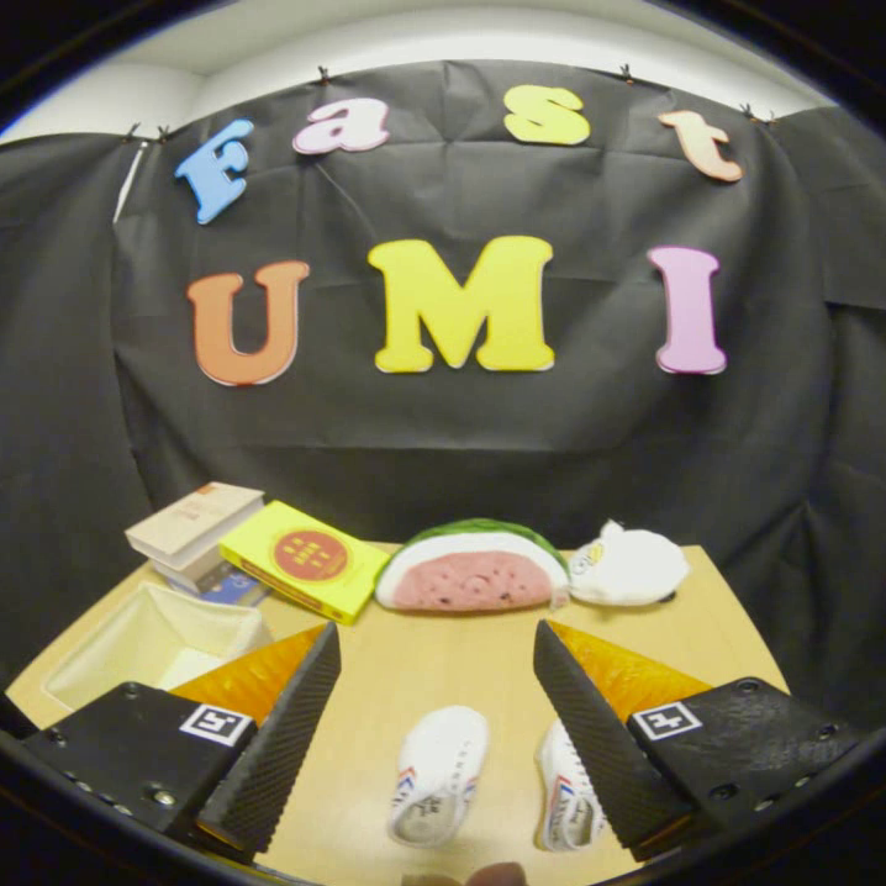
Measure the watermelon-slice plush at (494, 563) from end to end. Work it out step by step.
Real size ~ 26.4 cm
Edges: (384, 567), (565, 562)
Apparent size = sqrt((565 - 384)**2 + (567 - 562)**2) = 181 px
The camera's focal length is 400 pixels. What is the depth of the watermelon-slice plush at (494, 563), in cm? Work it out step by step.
Distance from the camera = focal length * real size / apparent size = 400 * 26.4 / 181 = 58.3 cm
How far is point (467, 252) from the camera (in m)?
0.691
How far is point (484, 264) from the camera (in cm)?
69.5
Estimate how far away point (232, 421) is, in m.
0.854
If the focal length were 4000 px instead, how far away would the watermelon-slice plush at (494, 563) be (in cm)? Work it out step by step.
Distance from the camera = focal length * real size / apparent size = 4000 * 26.4 / 181 = 583.4 cm
